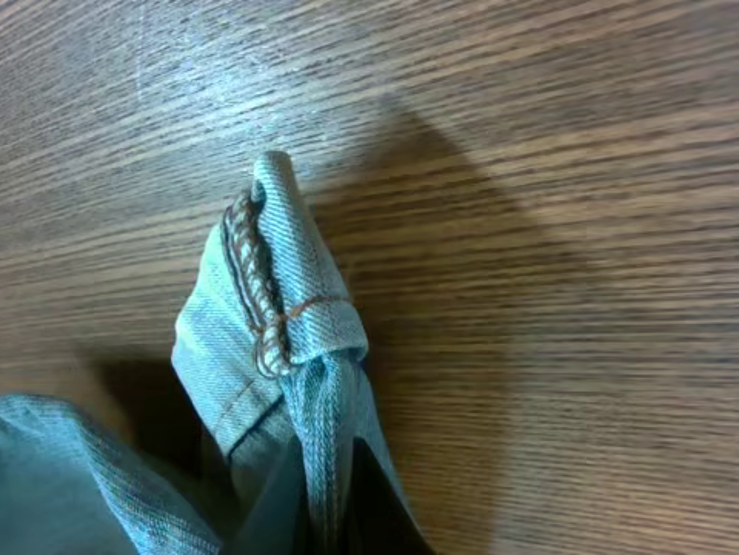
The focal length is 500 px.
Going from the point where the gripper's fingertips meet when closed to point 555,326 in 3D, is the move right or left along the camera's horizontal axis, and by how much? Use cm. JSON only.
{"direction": "right", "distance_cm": 4.4}

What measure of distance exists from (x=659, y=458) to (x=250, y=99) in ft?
0.373

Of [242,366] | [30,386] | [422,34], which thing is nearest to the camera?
[422,34]

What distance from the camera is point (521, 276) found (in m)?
0.101

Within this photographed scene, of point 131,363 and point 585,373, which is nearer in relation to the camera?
point 585,373

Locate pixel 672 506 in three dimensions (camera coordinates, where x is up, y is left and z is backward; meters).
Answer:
(-0.049, -0.065, -0.111)

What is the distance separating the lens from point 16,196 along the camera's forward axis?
0.145 m

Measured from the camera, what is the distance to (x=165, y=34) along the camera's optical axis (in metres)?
0.104

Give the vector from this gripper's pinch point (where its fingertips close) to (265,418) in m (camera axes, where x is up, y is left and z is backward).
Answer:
(0.003, 0.016, -0.014)

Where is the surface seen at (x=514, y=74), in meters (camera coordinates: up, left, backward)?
(0.034, -0.024, -0.086)

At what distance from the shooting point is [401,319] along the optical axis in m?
0.115

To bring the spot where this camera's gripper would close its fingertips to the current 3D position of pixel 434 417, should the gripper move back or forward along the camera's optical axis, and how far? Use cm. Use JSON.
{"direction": "forward", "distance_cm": 2.9}

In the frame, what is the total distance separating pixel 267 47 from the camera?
0.322ft

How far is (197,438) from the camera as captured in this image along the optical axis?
6.39 inches

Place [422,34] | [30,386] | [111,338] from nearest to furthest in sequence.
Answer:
[422,34], [111,338], [30,386]

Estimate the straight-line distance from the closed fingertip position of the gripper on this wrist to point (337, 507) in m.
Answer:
0.023

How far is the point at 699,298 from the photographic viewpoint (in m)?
0.091

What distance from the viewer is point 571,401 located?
109 millimetres

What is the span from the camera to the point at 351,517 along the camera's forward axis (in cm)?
6.4

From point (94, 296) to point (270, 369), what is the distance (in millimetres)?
99

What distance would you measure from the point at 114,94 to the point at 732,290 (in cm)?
13.4

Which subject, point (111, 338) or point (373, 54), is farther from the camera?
point (111, 338)

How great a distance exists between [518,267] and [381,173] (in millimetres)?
33

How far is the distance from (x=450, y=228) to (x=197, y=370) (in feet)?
0.216

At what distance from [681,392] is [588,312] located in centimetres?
2.3

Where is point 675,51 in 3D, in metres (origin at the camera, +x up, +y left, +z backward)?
(0.034, -0.045, -0.077)
